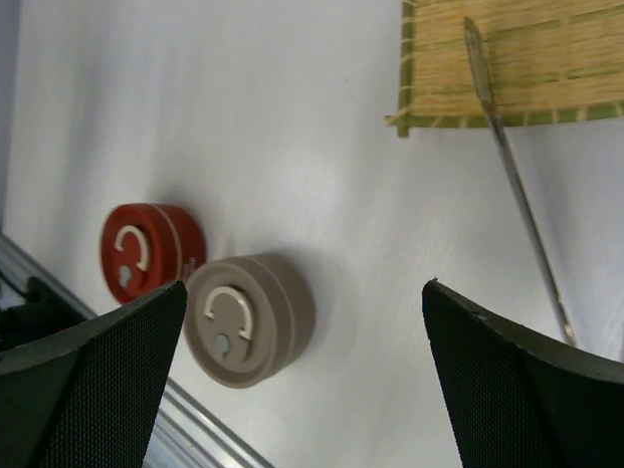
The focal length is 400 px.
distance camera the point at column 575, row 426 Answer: 2.6 inches
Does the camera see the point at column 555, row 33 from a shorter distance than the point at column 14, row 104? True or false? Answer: true
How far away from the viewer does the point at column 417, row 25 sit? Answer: 11.6 inches
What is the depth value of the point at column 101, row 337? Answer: 3.6 inches
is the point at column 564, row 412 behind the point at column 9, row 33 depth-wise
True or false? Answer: false
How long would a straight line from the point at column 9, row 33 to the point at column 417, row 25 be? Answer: 29.8 inches
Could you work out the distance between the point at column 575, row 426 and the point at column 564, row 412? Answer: 0.1 inches
